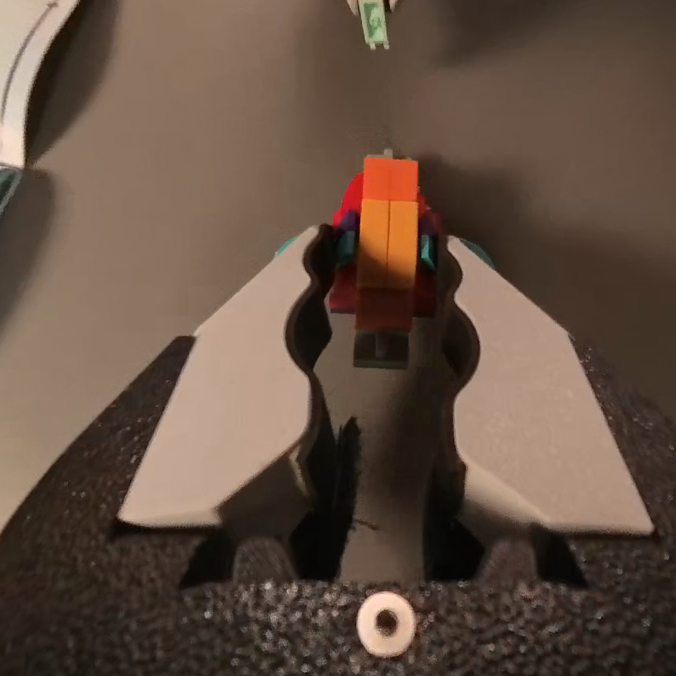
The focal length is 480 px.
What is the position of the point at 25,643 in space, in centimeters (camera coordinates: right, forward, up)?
(-3.3, 5.9, -3.2)

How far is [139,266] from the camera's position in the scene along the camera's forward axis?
0.552 feet

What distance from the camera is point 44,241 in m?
0.168

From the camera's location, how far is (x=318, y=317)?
10.6 centimetres

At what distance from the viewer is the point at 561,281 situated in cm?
17.6

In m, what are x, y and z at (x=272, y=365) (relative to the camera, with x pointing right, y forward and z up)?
(-0.011, 0.090, -0.004)

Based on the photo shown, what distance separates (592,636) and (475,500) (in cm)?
2.3

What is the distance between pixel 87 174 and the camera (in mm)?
175

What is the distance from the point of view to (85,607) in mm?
61

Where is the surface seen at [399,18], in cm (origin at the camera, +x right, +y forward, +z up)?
(2.8, 20.2, 14.4)

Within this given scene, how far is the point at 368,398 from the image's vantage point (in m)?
0.162

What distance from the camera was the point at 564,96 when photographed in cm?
19.8

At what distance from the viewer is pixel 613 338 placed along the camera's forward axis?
17.2 cm

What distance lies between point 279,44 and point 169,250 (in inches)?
3.99
